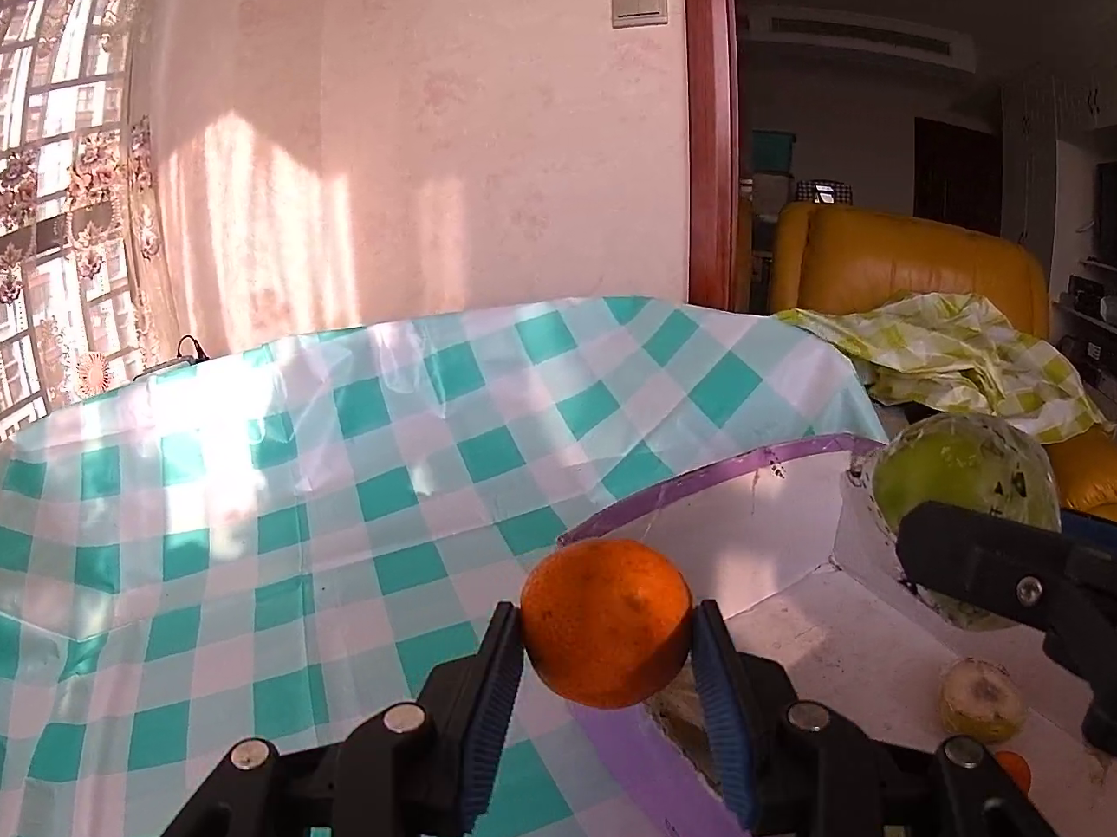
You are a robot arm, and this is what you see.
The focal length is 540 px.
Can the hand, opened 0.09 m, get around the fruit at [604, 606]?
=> Yes
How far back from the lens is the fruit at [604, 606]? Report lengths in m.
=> 0.110 m
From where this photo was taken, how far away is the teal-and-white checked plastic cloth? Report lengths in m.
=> 0.408 m
